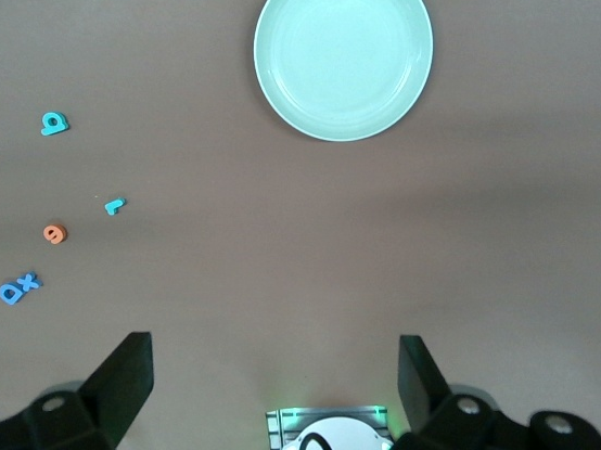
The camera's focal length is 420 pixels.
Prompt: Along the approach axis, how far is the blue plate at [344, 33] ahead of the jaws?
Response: Roughly 33.7 cm.

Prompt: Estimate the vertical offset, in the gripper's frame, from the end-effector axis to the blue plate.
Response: 20.2 cm up.

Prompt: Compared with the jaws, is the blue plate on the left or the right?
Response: Confirmed: right.

